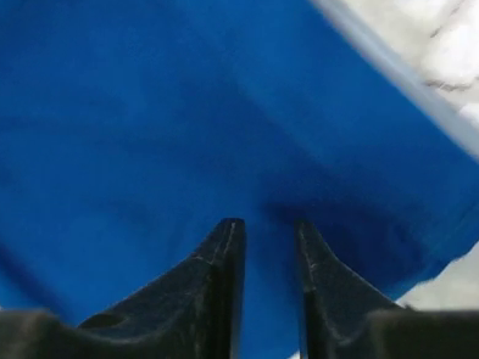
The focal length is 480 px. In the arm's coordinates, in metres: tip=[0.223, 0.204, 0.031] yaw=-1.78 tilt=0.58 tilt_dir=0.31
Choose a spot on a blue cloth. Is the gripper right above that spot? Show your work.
Blue cloth: pixel (139, 88)
Spot straight below the gripper: (284, 209)
Offset right in the picture ≈ -0.049 m
Offset up in the picture ≈ 0.040 m
Picture right, in the arm's axes = (cos(yaw), sin(yaw)) = (cos(-1.78), sin(-1.78)) = (-0.208, -0.978)
Picture up, in the arm's axes = (-sin(yaw), cos(yaw)) = (0.978, -0.208)
Move = offset right * picture right + offset up * picture up = -0.049 * (-0.208, -0.978) + 0.040 * (0.978, -0.208) = (0.049, 0.040) m
New position = tip + move = (0.223, 0.204) + (0.049, 0.040) = (0.272, 0.244) m
Distance to move = sqrt(0.049^2 + 0.040^2) = 0.063 m
Lined up (within 0.02 m)? 0.063 >= 0.02, so no
